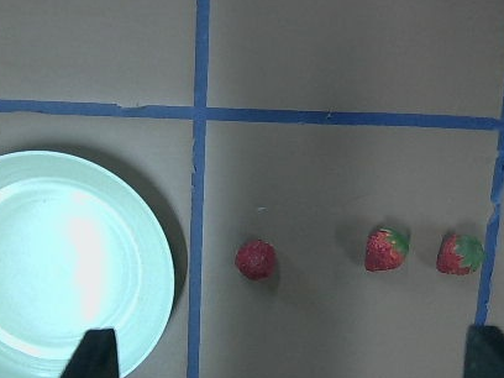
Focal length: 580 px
Is the horizontal gap from the plate at column 42, row 248 to the right edge bigger than half the image width?
Answer: yes
Hit the red strawberry at column 384, row 251 sideways toward the farthest side edge of the frame. Which way is that, right or left?
Answer: left
